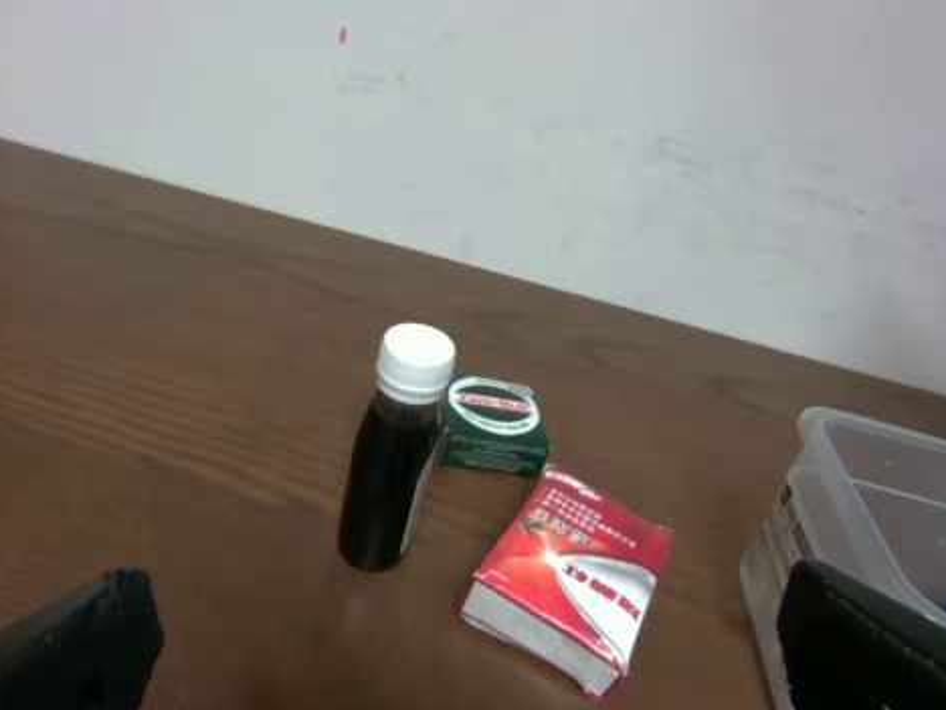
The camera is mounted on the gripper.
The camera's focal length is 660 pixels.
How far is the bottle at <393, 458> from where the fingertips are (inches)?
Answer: Estimated at 6.8 inches.
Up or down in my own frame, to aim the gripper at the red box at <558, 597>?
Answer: In the tool frame, pointing straight at the red box at <558, 597> requires the gripper to move down.
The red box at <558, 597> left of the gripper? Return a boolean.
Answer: false
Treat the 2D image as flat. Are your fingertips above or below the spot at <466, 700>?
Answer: The fingertips appear above the spot at <466, 700> in the 2D image.
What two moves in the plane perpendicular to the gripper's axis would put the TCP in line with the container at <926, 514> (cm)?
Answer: The gripper should go 23.8 centimeters right and 13.9 centimeters down.
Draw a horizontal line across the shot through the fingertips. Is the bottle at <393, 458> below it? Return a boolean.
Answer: False.
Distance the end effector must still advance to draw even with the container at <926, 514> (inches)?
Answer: Around 7.5 inches forward.
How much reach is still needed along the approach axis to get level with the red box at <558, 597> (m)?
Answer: Close to 0.129 meters.
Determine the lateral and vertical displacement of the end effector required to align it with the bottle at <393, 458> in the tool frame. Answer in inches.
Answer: Aligning the claw with the bottle at <393, 458> in the gripper's own frame takes 1.0 inches left and 3.1 inches down.
